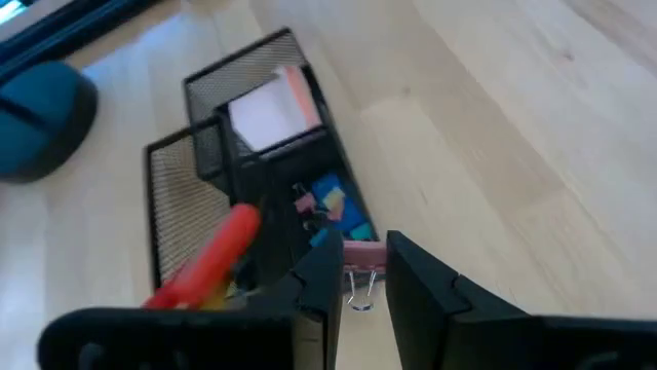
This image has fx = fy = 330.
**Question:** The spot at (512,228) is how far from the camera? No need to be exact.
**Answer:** 22 centimeters

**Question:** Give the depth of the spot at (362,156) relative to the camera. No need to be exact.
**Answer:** 27 centimeters

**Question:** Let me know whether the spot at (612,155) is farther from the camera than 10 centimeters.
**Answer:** Yes

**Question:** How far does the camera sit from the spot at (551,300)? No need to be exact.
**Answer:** 20 centimeters

